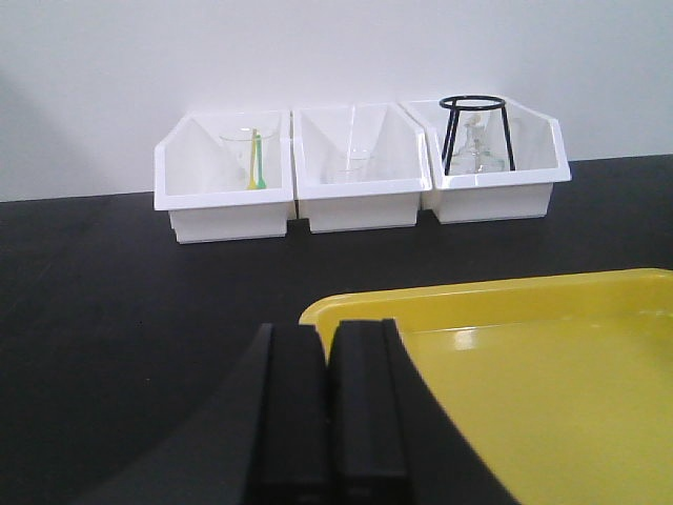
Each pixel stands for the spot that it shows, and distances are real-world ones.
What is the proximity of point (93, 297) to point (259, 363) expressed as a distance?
0.47m

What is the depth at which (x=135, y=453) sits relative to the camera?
326 millimetres

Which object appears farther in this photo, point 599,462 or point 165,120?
point 165,120

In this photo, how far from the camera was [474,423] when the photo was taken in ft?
1.11

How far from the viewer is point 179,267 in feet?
1.83

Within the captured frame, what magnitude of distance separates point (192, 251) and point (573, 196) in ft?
1.63

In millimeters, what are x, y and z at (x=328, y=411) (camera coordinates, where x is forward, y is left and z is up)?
(86, -1, -30)

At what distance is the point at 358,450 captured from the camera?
7.4cm

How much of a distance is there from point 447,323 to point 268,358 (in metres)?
0.35

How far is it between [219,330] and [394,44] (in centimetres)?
49.8

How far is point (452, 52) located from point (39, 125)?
1.977 ft

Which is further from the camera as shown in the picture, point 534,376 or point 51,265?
point 51,265

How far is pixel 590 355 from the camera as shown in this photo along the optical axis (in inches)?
15.48

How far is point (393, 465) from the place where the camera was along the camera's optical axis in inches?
2.80

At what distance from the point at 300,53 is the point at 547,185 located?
37.8cm

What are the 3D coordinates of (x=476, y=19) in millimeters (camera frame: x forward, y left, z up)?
(737, -214, 299)

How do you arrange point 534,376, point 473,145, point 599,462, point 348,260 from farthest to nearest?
point 473,145 → point 348,260 → point 534,376 → point 599,462

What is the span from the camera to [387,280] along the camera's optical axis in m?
0.51

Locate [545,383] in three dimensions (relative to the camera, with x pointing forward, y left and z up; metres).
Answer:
(0.368, -0.155, -0.107)

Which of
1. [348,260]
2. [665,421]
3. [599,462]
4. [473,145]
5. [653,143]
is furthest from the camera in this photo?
[653,143]

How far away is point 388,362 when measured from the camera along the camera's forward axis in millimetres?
96

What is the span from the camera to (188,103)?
0.75 m
